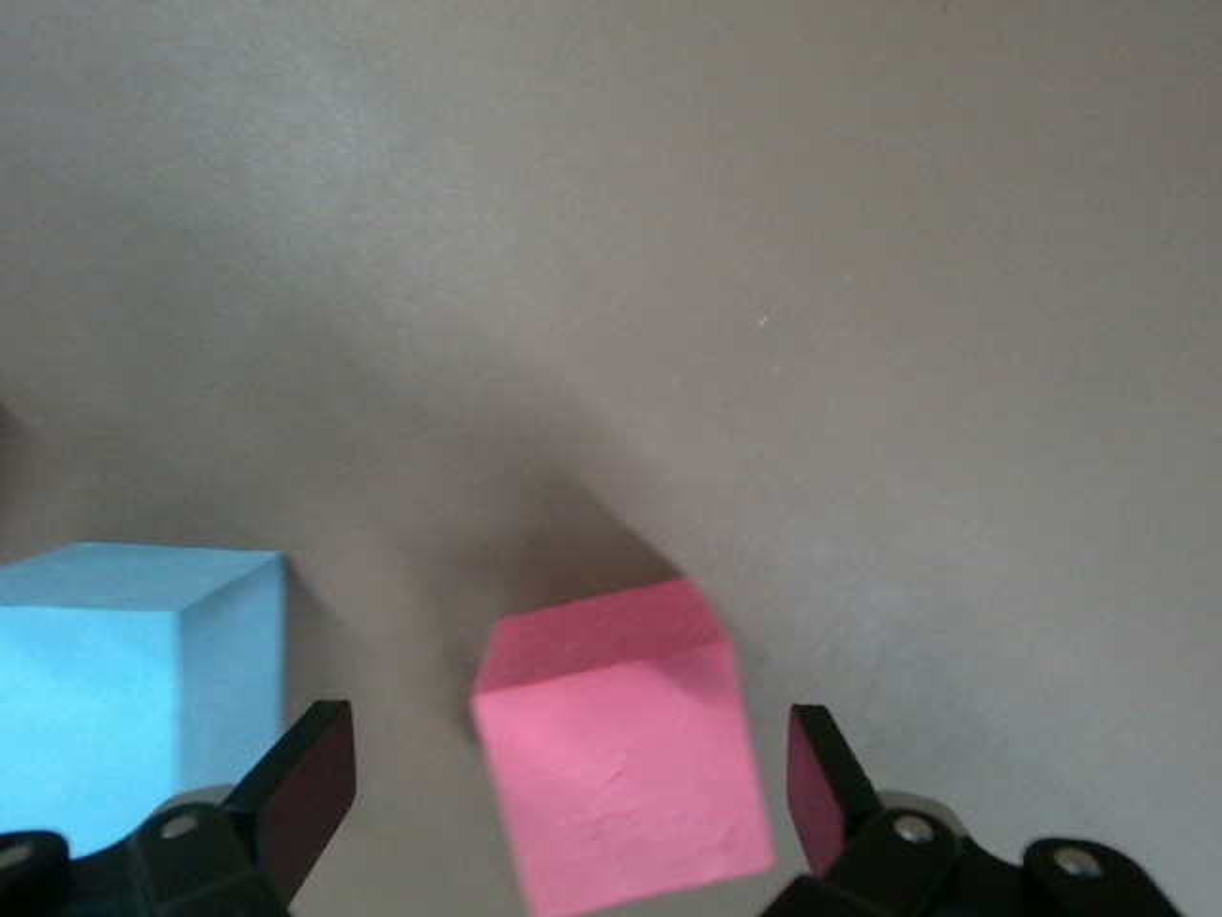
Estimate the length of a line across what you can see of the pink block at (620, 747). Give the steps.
Real size ≈ 5.9 cm
Opposite edges: (492, 777), (743, 719)
Apparent size = sqrt((743 - 492)^2 + (777 - 719)^2) = 258 px
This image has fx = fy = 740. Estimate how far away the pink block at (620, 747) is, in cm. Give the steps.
Depth = focal length * real size / apparent size = 740 * 5.9 / 258 = 16.9 cm
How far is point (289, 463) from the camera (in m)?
0.217
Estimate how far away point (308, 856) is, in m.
0.129
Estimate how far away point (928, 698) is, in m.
0.236
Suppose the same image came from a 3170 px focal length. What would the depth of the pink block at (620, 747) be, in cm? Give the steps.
Depth = focal length * real size / apparent size = 3170 * 5.9 / 258 = 72.5 cm
